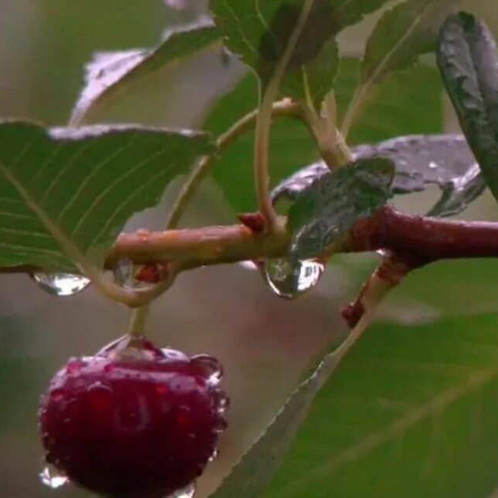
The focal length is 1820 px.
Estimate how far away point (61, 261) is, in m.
0.169
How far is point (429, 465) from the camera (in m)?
0.228
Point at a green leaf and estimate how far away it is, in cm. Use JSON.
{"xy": [425, 421], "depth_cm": 22.5}
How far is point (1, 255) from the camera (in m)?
0.168
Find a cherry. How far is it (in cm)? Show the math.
Location: (133, 421)
Endpoints: (41, 436), (227, 404)
Size in pixels = √((227 - 41)² + (436 - 404)²) = 189 px
Real size ≈ 1.9 cm
Depth = focal length · real size / size in pixels = 1820 · 1.9 / 189 = 18.3 cm
